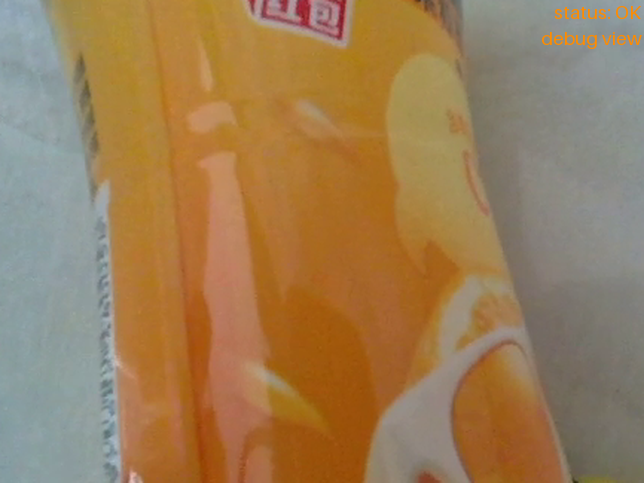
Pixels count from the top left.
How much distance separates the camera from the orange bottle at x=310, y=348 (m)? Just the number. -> 0.055
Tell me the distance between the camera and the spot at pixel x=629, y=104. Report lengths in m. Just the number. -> 0.097
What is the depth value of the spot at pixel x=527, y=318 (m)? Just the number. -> 0.098
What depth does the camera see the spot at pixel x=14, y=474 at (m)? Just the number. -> 0.141
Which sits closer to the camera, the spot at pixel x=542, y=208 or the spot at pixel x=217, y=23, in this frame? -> spot at pixel x=217, y=23
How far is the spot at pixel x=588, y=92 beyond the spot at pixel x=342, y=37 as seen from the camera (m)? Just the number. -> 0.035
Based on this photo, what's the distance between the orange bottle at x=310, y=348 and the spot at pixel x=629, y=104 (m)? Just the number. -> 0.076
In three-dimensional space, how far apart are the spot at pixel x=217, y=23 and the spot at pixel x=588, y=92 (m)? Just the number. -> 0.068
